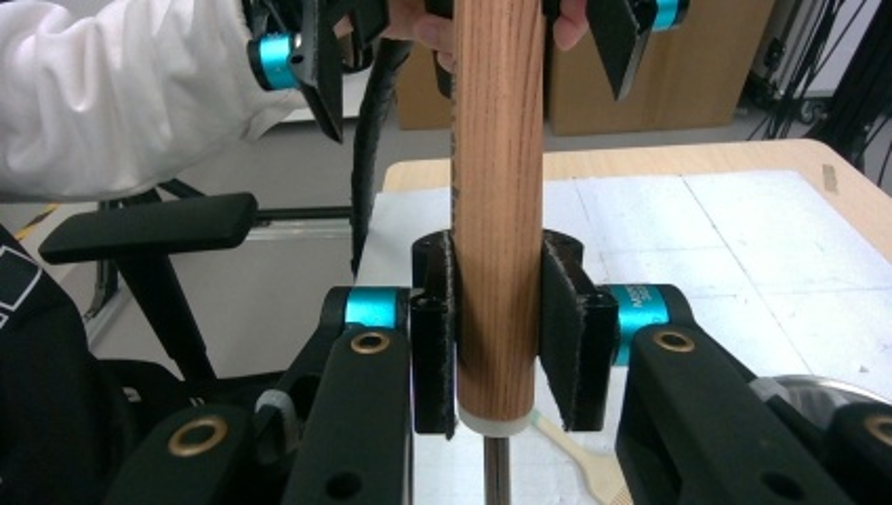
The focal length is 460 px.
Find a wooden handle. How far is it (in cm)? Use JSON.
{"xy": [499, 26], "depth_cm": 8.0}
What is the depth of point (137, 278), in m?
0.555
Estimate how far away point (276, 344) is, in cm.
121.8
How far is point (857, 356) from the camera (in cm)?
35.0
